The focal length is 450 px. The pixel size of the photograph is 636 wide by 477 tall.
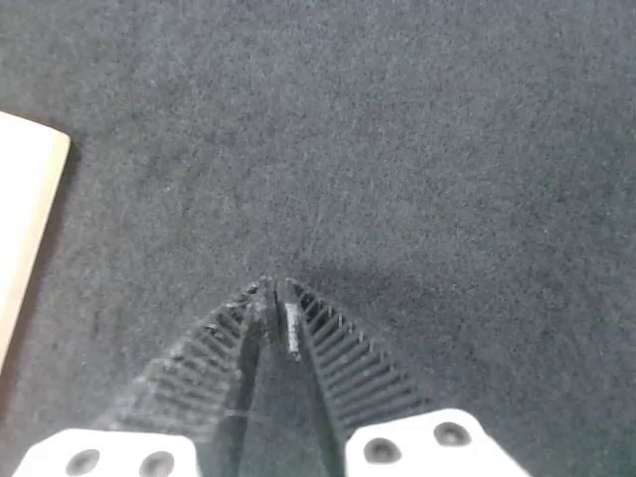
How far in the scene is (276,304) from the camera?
0.128m

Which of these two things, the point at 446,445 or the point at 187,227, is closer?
the point at 446,445

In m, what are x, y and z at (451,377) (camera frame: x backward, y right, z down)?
(-0.135, 0.041, 0.043)

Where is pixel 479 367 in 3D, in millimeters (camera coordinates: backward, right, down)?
(-135, 50, 41)

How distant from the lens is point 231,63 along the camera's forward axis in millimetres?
132

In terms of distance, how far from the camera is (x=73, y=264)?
5.08 inches

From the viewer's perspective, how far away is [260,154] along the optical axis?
133 mm

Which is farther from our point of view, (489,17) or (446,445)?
(489,17)

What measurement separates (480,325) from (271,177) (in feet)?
0.250

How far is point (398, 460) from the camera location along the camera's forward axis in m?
0.071

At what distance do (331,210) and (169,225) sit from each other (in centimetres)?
4.7

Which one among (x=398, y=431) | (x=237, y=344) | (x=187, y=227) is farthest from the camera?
(x=187, y=227)

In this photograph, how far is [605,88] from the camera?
139mm

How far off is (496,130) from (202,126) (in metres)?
0.088

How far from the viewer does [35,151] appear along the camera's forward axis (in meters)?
0.126

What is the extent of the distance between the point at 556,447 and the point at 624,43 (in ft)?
0.413

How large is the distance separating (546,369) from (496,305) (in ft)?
0.080

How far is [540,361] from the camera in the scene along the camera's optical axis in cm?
13.6

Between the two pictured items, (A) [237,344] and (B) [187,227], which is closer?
(A) [237,344]

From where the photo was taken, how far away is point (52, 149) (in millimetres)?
126

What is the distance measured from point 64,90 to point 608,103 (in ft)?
0.532

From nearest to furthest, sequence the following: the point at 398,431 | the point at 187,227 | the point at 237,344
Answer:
the point at 398,431 < the point at 237,344 < the point at 187,227

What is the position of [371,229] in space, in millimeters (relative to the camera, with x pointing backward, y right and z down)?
(-134, 17, -1)
